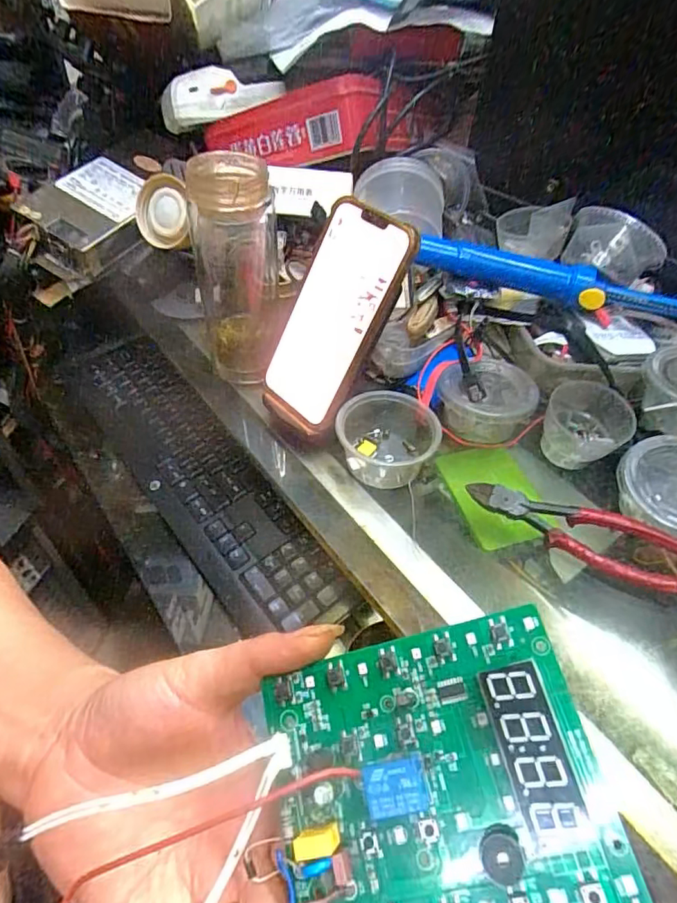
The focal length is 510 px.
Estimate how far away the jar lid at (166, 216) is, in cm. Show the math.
Edge pixels: (163, 172), (163, 250)
Real size ≈ 7.1 cm
Size in the image = 250 − 172 = 78 px
Depth = focal length × real size / size in the image = 510 × 7.1 / 78 = 46.4 cm
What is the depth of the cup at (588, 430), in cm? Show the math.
Edge pixels: (542, 425), (636, 425)
Real size ≈ 7.5 cm
Size in the image = 636 − 542 = 94 px
Depth = focal length × real size / size in the image = 510 × 7.5 / 94 = 40.7 cm
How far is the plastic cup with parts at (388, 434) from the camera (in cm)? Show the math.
Edge pixels: (336, 436), (442, 436)
Real size ≈ 8.3 cm
Size in the image = 442 − 336 = 106 px
Depth = focal length × real size / size in the image = 510 × 8.3 / 106 = 39.9 cm
